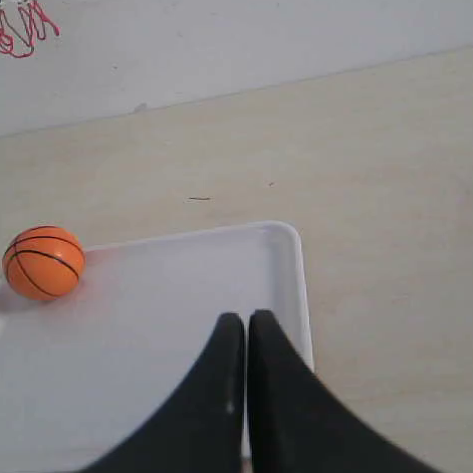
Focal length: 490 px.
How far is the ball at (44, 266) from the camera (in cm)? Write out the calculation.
Actual span ~ 5.8 cm
Opposite edges: (44, 226), (44, 300)
Apparent span = 300 - 226 = 74 px
Depth = focal length * actual span / apparent span = 490 * 5.8 / 74 = 38.4 cm
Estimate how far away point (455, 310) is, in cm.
31.8
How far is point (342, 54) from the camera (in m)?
0.637
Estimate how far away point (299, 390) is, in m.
0.082
